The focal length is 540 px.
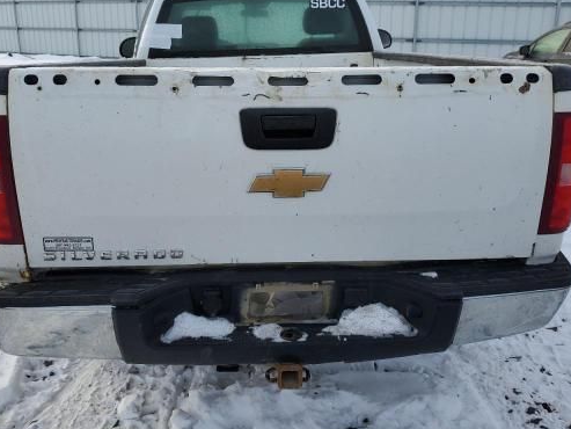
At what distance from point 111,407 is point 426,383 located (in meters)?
1.59

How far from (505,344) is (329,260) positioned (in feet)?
5.71

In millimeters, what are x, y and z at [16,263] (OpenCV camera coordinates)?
(-1024, 187, 2062)

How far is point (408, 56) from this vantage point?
3669 millimetres

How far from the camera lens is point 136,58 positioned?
159 inches

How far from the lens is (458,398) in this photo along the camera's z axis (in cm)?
273

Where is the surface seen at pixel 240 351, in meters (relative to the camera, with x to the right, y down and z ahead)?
(-0.18, 0.53, 2.11)

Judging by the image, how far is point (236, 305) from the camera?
84.8 inches

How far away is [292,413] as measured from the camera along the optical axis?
8.45 feet

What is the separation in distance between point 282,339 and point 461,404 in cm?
114

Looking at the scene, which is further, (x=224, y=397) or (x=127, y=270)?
(x=224, y=397)

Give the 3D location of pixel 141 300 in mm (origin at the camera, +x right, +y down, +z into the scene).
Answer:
(-532, 319, 2012)

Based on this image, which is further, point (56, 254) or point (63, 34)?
point (63, 34)

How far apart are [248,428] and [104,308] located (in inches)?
36.5

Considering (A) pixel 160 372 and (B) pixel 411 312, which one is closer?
(B) pixel 411 312

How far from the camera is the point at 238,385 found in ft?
9.10

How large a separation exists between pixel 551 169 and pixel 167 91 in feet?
4.90

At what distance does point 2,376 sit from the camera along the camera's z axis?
9.62ft

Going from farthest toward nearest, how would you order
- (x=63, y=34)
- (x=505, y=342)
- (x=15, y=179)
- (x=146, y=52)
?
1. (x=63, y=34)
2. (x=146, y=52)
3. (x=505, y=342)
4. (x=15, y=179)

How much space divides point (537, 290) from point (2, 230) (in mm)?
2076

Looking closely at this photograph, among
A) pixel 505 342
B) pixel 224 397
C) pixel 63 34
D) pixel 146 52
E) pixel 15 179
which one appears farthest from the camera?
pixel 63 34

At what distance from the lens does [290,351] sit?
2122 mm

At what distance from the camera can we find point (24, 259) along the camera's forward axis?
2056 mm
